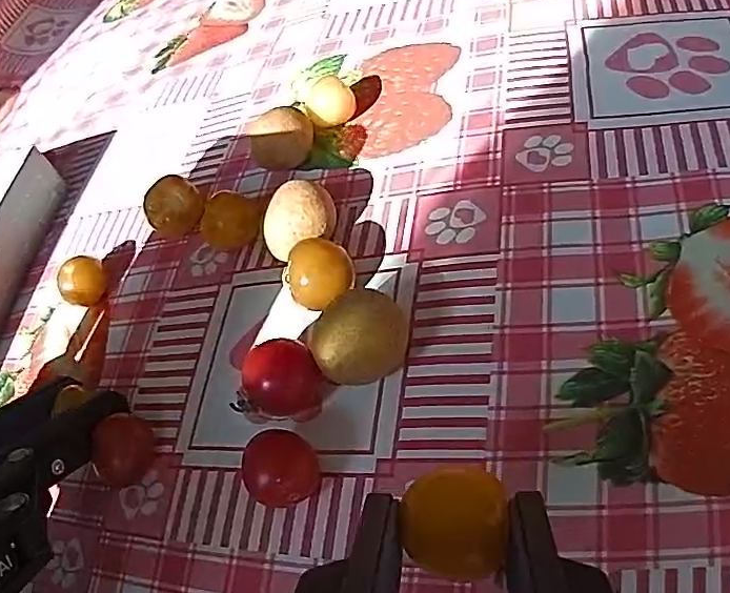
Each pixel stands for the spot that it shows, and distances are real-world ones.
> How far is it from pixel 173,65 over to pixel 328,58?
Roughly 0.121 metres.
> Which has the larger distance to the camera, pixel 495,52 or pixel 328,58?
Pixel 328,58.
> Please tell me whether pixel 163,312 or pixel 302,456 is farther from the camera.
Pixel 163,312.
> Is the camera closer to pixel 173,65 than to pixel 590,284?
No.
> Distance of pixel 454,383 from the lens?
Roughly 0.174 metres.
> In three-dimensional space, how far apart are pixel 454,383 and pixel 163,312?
Roughly 0.121 metres.
